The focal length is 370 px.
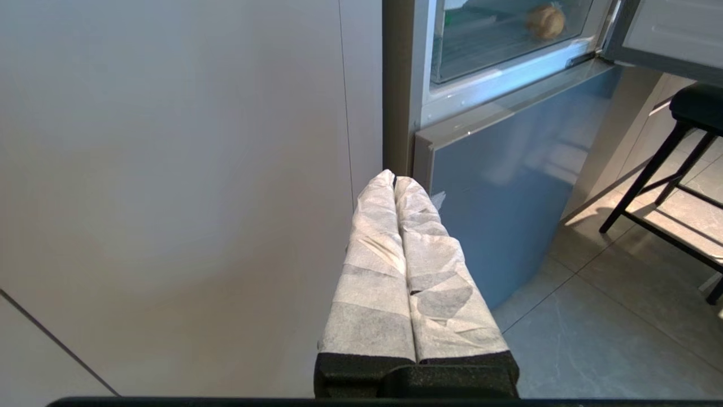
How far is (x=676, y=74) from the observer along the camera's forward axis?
0.74 m

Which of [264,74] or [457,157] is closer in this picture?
[264,74]

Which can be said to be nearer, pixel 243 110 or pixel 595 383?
pixel 243 110

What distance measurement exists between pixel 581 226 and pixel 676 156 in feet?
2.79

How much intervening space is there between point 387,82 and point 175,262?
1.398 feet

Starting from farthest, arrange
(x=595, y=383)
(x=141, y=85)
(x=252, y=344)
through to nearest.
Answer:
1. (x=595, y=383)
2. (x=252, y=344)
3. (x=141, y=85)

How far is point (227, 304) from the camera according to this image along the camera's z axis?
24.97 inches

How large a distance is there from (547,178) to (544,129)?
0.20 metres

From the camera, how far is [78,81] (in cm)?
35.3

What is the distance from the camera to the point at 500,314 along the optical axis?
127.0 centimetres

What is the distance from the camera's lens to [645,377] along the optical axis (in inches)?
43.46

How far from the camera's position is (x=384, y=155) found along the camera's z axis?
2.326ft

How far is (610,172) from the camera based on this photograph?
1.54m

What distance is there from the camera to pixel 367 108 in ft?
1.91

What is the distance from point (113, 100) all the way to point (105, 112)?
0.60 inches

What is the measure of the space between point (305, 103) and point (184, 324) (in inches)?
15.87

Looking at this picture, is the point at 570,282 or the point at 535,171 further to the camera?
the point at 570,282

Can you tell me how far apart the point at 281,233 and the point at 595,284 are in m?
1.26

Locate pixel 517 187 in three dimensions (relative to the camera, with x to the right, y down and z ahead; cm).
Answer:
(36.3, -4.6, 85.1)

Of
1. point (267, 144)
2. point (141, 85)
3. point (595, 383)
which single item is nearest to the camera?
point (141, 85)

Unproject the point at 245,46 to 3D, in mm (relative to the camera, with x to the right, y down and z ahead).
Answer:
(-131, -185, 423)

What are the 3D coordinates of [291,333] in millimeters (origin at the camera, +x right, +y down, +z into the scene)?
(-147, 268, 790)

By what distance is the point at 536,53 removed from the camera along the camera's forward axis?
2.508 ft
